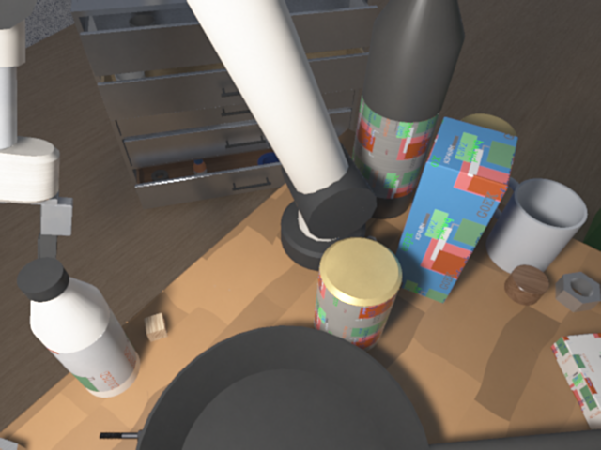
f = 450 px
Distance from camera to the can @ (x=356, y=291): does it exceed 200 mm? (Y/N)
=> Y
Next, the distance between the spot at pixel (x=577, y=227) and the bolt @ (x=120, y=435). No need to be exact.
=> It comes to 491 mm.
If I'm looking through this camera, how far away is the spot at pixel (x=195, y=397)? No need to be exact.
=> Roughly 413 mm from the viewpoint.
